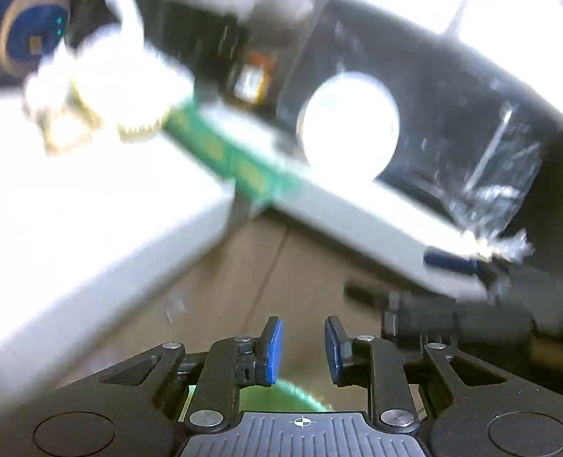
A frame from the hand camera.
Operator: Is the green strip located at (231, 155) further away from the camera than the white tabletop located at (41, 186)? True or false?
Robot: True
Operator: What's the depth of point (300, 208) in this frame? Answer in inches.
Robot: Close to 16 inches.
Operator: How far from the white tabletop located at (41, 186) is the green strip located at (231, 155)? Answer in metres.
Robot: The distance is about 0.17 metres.
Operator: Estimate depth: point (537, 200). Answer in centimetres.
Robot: Depth: 46 centimetres.
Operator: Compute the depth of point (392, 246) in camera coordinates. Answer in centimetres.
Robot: That's 39 centimetres.
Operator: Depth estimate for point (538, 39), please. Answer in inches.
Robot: 12 inches.
